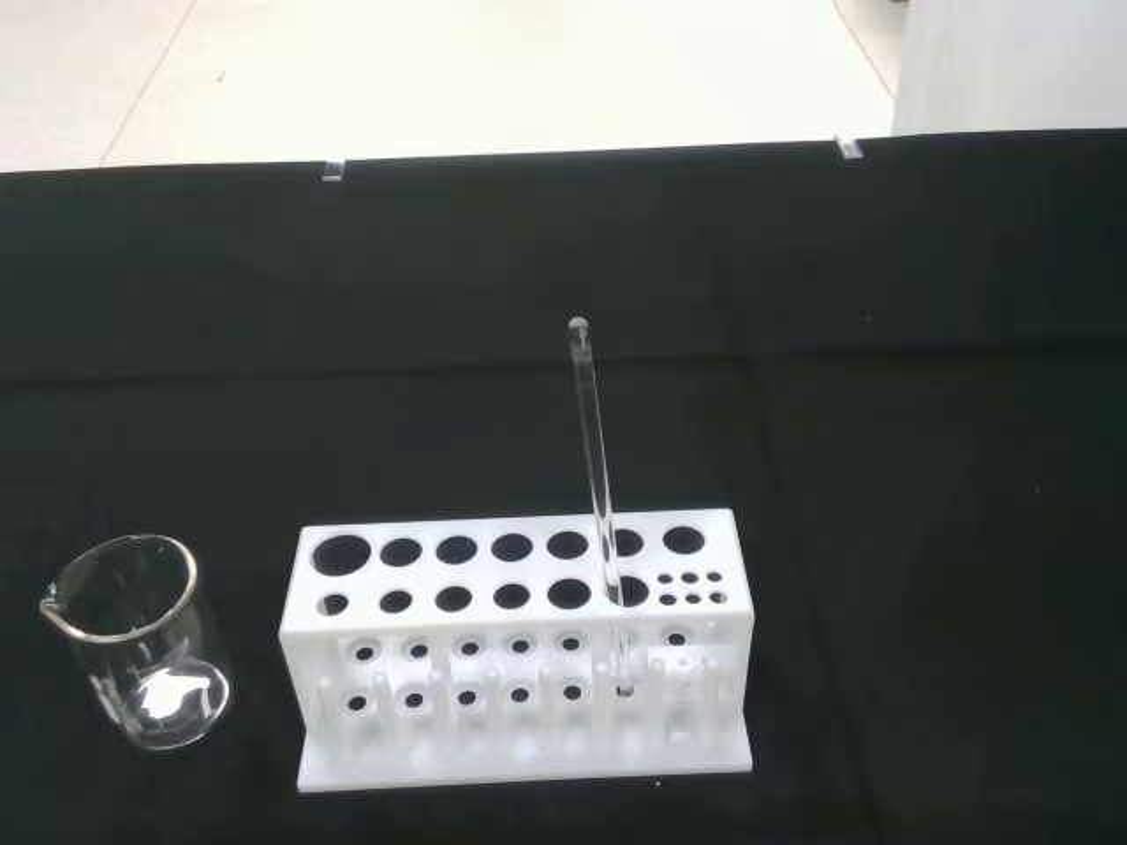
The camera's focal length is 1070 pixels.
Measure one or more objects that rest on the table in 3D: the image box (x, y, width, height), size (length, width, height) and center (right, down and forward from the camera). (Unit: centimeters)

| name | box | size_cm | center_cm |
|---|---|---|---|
| white test tube rack | [280, 511, 474, 281] | [22.4, 9.7, 9.0] | [-2.1, 11.7, 55.6] |
| glass beaker | [41, 535, 190, 215] | [6.6, 6.6, 9.7] | [-21.2, 11.7, 55.9] |

